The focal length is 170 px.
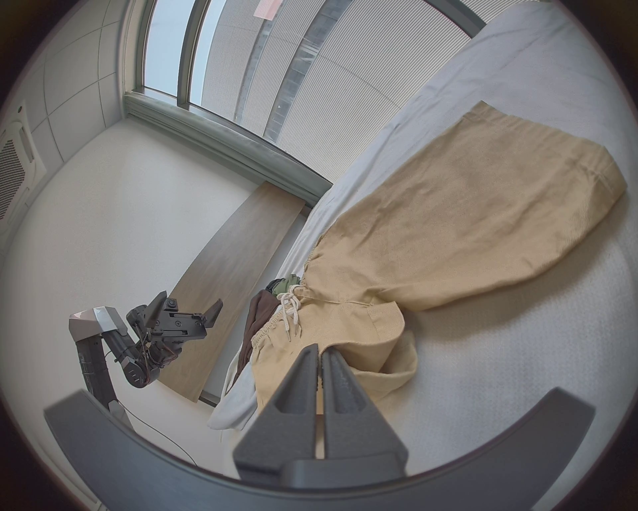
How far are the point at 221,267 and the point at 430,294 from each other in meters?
1.042

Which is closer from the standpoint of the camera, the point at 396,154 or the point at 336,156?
the point at 396,154

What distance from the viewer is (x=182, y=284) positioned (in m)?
0.794

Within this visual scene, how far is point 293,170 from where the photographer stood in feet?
3.818

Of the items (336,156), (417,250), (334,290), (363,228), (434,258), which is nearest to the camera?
(434,258)

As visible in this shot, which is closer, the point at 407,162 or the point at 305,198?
the point at 407,162

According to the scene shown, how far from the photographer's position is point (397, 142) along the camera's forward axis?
1.230 ft

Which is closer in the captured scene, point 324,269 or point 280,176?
point 324,269

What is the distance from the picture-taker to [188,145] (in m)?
1.164

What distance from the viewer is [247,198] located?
118.9 centimetres

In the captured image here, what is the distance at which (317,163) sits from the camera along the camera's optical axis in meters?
1.179

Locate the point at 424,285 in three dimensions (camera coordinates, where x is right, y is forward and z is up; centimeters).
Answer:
(7.5, 10.9, -2.0)

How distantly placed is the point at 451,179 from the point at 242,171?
1.512 m

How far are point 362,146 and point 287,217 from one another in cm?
71.7

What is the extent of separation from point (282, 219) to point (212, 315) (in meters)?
1.015

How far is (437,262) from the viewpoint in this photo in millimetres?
120

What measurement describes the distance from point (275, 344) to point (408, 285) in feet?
0.953

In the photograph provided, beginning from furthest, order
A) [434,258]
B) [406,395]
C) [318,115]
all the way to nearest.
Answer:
[318,115], [434,258], [406,395]

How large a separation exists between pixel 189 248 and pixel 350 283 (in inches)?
43.76

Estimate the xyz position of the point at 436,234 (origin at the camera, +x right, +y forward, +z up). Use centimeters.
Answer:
(10.6, 13.6, 2.0)

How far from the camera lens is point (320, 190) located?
1235mm

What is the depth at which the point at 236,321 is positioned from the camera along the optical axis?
83.5 cm

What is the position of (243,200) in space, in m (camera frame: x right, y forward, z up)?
(-0.579, 1.230, 0.432)
